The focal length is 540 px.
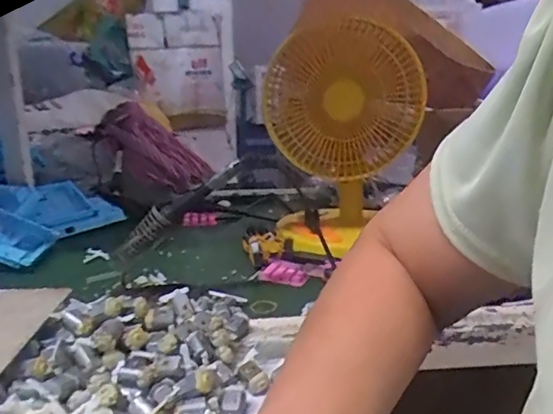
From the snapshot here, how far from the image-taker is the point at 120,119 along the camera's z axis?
1.098 meters

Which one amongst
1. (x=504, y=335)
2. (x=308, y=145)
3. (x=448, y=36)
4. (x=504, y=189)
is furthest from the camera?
(x=448, y=36)

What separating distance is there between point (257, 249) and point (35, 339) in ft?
1.024

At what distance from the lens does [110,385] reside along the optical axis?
1.436 ft

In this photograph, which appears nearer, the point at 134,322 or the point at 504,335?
the point at 134,322

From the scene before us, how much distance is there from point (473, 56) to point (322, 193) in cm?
95.3

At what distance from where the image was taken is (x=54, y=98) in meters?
1.651

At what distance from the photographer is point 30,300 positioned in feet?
1.777

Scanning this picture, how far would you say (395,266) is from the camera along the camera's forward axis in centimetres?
36.0

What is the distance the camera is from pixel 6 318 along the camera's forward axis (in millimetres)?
508

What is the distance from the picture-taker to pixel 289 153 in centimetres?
72.9

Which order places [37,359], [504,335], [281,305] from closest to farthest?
[37,359] < [504,335] < [281,305]

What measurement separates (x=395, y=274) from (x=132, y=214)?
673 millimetres

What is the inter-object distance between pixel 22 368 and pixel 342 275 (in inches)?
11.44

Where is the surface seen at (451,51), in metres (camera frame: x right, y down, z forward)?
(0.533, -0.471, 1.625)

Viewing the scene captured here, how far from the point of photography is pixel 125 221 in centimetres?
90.8

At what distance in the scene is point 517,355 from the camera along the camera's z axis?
0.549 m

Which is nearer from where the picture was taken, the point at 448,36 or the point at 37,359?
the point at 37,359

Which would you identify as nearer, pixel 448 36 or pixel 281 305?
pixel 281 305

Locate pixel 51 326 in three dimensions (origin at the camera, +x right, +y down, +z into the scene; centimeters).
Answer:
(-21.0, 11.1, 50.1)

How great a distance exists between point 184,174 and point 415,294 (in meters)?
0.798

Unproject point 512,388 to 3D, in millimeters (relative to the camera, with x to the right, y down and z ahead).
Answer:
(271, 209, 615)

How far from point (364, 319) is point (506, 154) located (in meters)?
0.132
